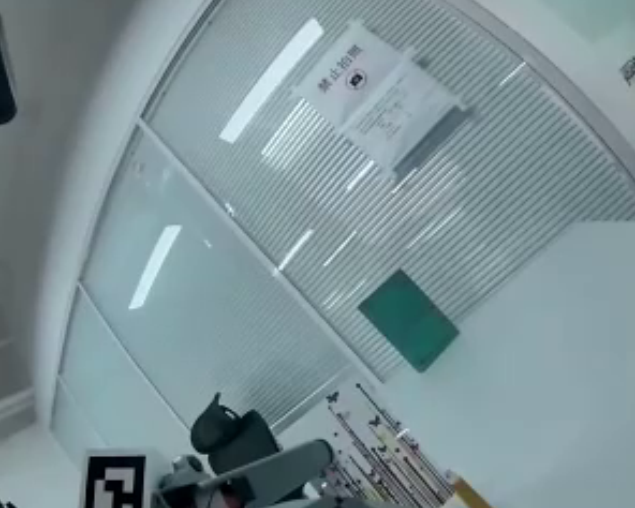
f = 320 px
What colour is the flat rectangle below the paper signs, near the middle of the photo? The rectangle is dark green.
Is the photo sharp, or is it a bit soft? The photo is a bit soft, and the small print on the paper sign can't be read clearly.
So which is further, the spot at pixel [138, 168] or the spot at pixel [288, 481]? the spot at pixel [138, 168]
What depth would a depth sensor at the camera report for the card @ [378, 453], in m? 0.23 meters
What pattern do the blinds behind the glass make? Thin parallel stripes
